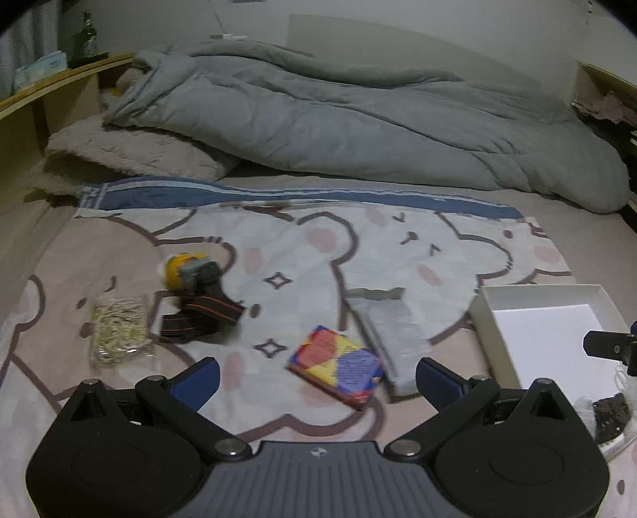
(1) Tell me the distance from the camera to the point at (149, 340). Report lengths in cm. Answer in a sentence.
Solution: I'd say 30.2 cm.
(2) Guess how far the point at (223, 309) is from the lens. Report lengths in cm. Answer in a sentence.
Solution: I'd say 30.2 cm.
(3) Would the point at (88, 264) be farther from the viewpoint than the point at (139, 323)?
Solution: yes
(4) depth check: the point at (79, 242) beyond the point at (330, 167)?
Solution: no
(5) Report the depth value at the point at (241, 435). Report lengths in cm. Answer in a sentence.
Solution: I'd say 25.4 cm.
